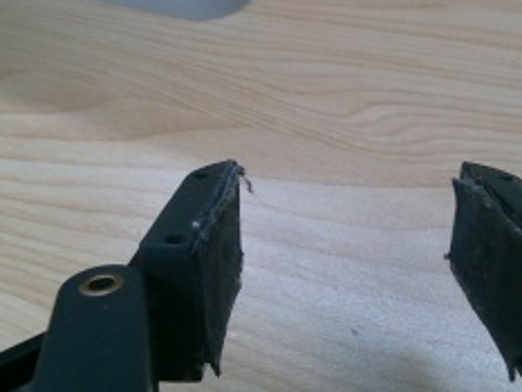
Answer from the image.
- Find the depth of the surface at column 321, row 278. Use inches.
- Around 5.6 inches.
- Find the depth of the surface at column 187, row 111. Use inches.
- Around 7.5 inches.
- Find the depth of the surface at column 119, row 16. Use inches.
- Around 9.2 inches.
